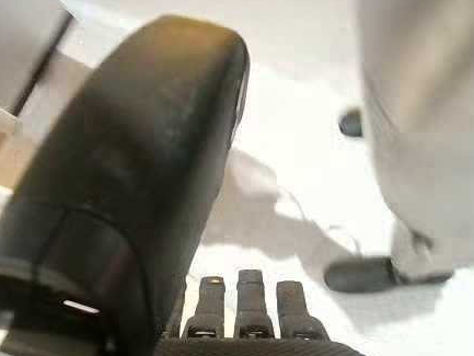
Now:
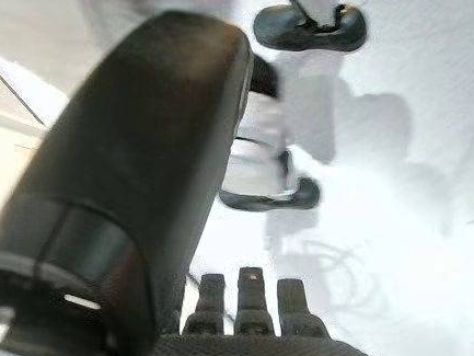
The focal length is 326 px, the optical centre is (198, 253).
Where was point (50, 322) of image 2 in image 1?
on the gripper
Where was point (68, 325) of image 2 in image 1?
on the gripper
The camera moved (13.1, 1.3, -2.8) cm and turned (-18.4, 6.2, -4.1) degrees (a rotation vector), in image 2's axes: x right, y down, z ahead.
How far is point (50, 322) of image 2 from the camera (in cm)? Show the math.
Match in image 1: it moves with the camera, so can't triangulate
Depth: about 5.6 cm
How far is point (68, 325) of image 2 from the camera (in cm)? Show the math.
Match in image 1: it moves with the camera, so can't triangulate
Depth: about 5.6 cm
